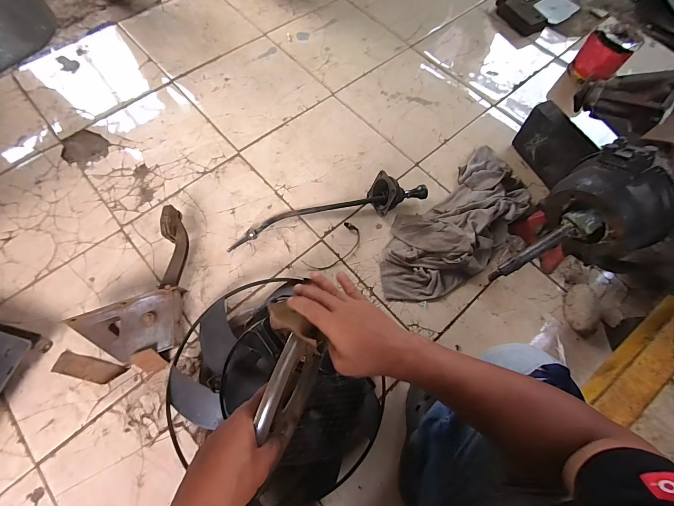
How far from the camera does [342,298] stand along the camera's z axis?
404 mm

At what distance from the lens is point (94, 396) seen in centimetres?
72.7

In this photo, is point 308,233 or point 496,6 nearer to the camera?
point 308,233

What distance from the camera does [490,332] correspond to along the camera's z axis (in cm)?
81.5

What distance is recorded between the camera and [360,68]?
1.154 m

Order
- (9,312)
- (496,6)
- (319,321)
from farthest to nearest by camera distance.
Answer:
(496,6) > (9,312) > (319,321)

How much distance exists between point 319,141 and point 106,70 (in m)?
0.779

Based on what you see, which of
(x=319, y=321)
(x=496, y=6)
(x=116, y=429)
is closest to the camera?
(x=319, y=321)

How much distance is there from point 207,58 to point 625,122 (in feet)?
4.131

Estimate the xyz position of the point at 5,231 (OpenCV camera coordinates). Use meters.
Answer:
(-0.907, -0.058, 0.879)

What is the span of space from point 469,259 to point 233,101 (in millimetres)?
898

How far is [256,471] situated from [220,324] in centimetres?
44.9

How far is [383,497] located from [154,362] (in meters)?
0.572

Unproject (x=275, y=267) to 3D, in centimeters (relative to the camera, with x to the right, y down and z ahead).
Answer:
(-16.6, 3.8, 87.4)

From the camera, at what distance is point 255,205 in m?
0.952

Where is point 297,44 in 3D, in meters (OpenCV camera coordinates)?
(-0.145, -0.771, 1.187)

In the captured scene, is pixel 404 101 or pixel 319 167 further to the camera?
pixel 404 101

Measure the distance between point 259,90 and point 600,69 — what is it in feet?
3.906

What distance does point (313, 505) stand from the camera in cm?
65.5

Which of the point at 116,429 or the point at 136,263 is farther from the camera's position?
the point at 136,263

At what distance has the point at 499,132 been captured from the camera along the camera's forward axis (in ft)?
3.533

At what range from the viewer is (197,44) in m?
1.135

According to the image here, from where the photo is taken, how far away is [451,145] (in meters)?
1.039
